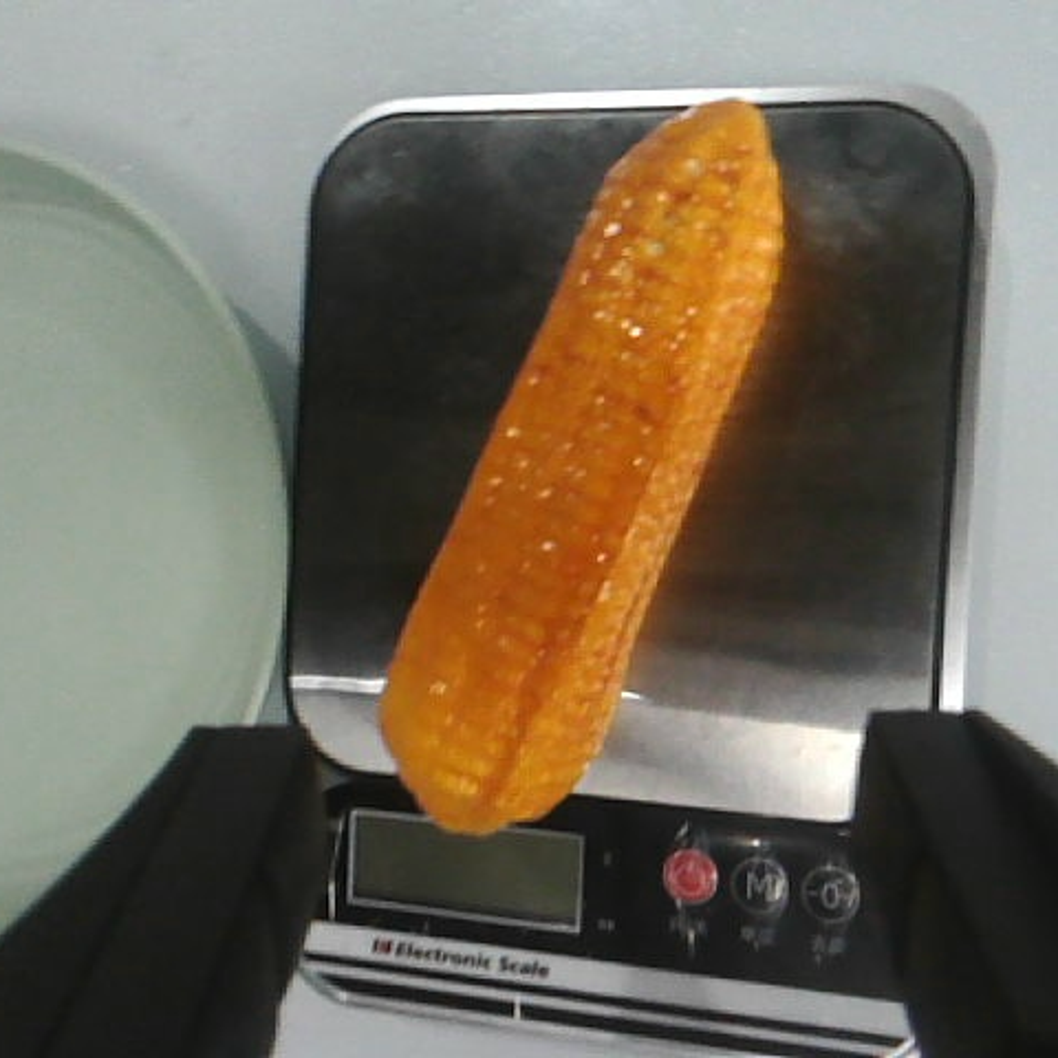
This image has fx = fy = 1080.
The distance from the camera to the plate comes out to 0.281 meters.
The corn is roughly 0.037 meters across.
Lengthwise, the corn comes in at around 0.135 meters.
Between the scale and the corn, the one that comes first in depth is the corn.
